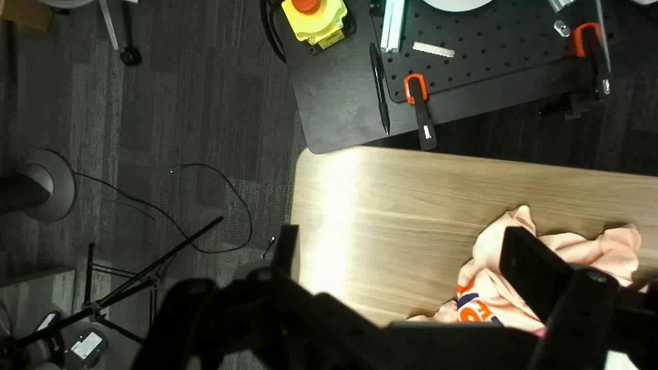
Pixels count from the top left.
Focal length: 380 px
the tabletop seen at (401, 205) further than 300 millimeters from cam
A) Yes
B) No
A)
Find the distance between the bench seen at (334, 97) and the camera.
A) 305 millimeters
B) 1163 millimeters
C) 596 millimeters
C)
Tell me the distance from the viewpoint to the spot at pixel (600, 183).
A) 564 millimeters
B) 2704 millimeters
C) 1235 millimeters
A)
How far back from the lens is the spot at pixel (139, 290)?
A) 936 millimeters
B) 599 millimeters
C) 1461 millimeters
C)
Which has the larger depth value, the spot at pixel (593, 225) or the spot at pixel (48, 27)?
A) the spot at pixel (593, 225)
B) the spot at pixel (48, 27)
B)
